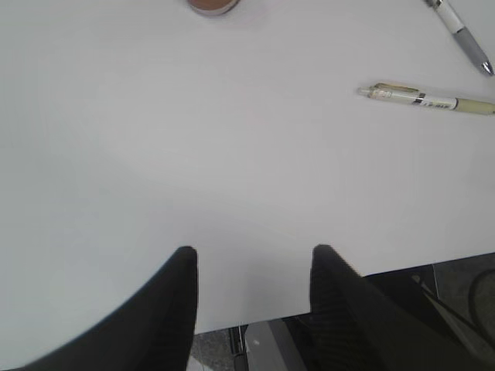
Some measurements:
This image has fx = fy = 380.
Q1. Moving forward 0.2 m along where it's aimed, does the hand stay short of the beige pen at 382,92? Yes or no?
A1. yes

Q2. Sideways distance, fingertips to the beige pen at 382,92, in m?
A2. 0.121 m to the right

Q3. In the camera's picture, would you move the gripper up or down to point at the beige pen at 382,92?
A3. up

